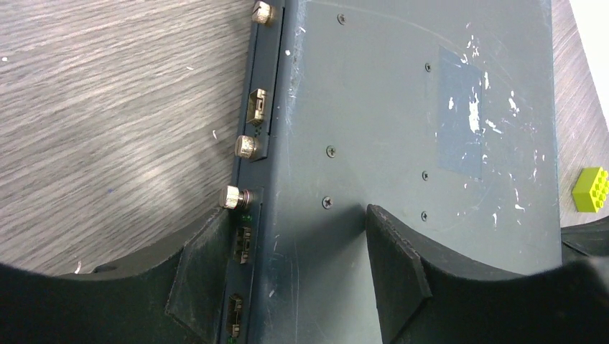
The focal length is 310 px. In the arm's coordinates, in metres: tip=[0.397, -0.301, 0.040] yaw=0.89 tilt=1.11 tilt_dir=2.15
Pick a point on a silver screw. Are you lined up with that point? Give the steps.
Silver screw: at (326, 202)
Where the gripper would land if lowered straight down: (299, 211)
Error right in the image ≈ 0.006 m
Error up in the image ≈ 0.004 m
Image right, in the arm's axes = (cos(yaw), sin(yaw)) = (cos(0.89), sin(0.89)) = (0.629, 0.777)
Image up, in the arm's axes = (-sin(yaw), cos(yaw)) = (-0.777, 0.629)
Move = error right · image right + error up · image up = 0.006 · (0.629, 0.777) + 0.004 · (-0.777, 0.629) = (0.001, 0.007) m
Goal = tip + move = (0.397, -0.301) + (0.001, 0.007) = (0.398, -0.294) m
Distance to move = √(0.001² + 0.007²) = 0.007 m
Lined up (within 0.02 m)? 0.007 < 0.02, so yes
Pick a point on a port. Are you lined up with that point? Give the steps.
Port: at (244, 231)
Where the gripper would land if lowered straight down: (299, 211)
Error right in the image ≈ -0.027 m
Error up in the image ≈ -0.009 m
Image right, in the arm's axes = (cos(yaw), sin(yaw)) = (cos(0.89), sin(0.89)) = (0.629, 0.777)
Image up, in the arm's axes = (-sin(yaw), cos(yaw)) = (-0.777, 0.629)
Move = error right · image right + error up · image up = -0.027 · (0.629, 0.777) + (-0.009) · (-0.777, 0.629) = (-0.010, -0.027) m
Goal = tip + move = (0.397, -0.301) + (-0.010, -0.027) = (0.387, -0.328) m
Distance to move = √((-0.010)² + (-0.027)²) = 0.029 m
Lined up (within 0.02 m)? 0.029 ≥ 0.02, so no
